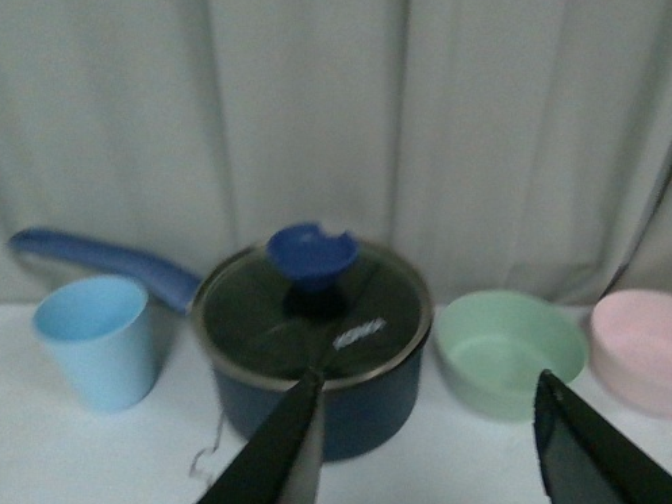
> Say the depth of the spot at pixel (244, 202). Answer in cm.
Roughly 42.6 centimetres.
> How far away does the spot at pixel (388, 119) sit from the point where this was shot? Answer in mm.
377 millimetres, roughly.
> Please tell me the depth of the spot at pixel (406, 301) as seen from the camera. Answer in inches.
Depth: 14.2 inches.
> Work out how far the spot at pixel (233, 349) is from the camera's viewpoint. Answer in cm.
33.1 centimetres from the camera.
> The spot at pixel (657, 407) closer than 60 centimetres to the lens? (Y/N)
Y
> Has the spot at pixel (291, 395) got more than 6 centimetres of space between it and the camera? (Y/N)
Y
